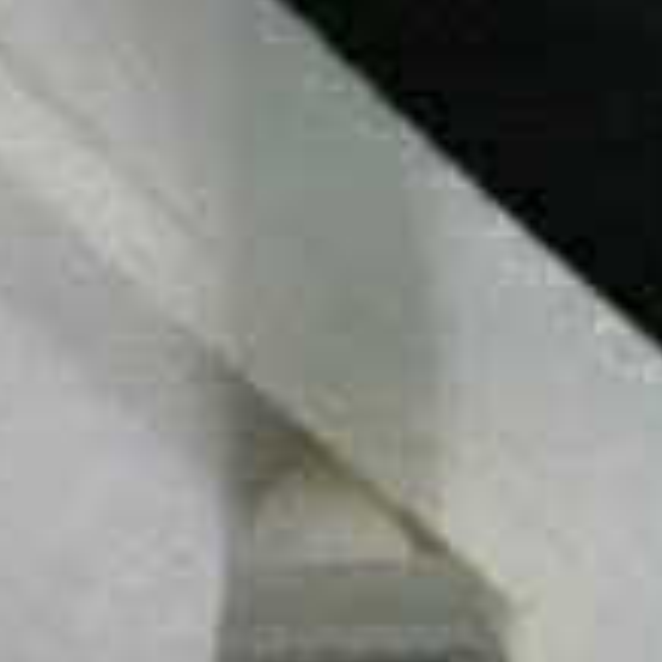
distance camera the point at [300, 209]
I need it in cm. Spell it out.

Thirteen centimetres

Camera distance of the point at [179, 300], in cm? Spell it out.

Thirteen centimetres

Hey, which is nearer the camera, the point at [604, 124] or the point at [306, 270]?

The point at [306, 270]

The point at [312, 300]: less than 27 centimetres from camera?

Yes

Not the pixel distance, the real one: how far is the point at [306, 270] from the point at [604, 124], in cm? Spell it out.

Six centimetres

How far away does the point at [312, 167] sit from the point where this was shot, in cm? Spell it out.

Thirteen centimetres

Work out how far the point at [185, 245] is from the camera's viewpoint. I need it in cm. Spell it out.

Thirteen centimetres

